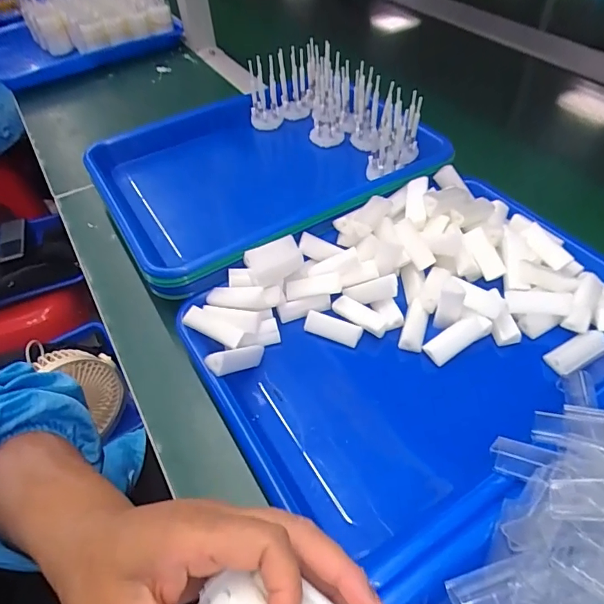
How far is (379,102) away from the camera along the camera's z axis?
498mm

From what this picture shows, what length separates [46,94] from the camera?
0.64 m

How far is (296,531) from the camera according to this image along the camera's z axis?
200 mm

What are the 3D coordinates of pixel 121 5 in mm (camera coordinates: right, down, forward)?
(-288, -475, 719)

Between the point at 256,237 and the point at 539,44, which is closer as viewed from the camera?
the point at 256,237

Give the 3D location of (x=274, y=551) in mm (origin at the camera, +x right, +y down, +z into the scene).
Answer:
(-11, 102, 184)

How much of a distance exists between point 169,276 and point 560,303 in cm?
31.1

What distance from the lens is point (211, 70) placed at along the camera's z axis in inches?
27.89

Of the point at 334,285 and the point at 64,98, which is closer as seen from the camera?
the point at 334,285

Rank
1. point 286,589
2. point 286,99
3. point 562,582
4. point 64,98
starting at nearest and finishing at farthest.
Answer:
point 286,589
point 562,582
point 286,99
point 64,98

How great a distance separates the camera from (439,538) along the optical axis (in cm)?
25.1

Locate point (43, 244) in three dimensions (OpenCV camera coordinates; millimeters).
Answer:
(-536, -118, 932)

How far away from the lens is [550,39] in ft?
3.38

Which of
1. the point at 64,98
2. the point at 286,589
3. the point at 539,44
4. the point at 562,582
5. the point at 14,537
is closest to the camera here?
the point at 286,589

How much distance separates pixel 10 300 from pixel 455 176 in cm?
80.7

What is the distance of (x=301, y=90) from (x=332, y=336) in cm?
36.5

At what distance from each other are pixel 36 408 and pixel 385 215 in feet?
1.02

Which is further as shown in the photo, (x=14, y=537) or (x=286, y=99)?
(x=286, y=99)

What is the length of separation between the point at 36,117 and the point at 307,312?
536 mm

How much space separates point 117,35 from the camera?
0.69 metres

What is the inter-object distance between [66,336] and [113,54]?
473 millimetres

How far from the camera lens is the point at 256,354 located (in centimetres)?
35.2

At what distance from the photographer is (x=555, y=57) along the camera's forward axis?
107.1cm
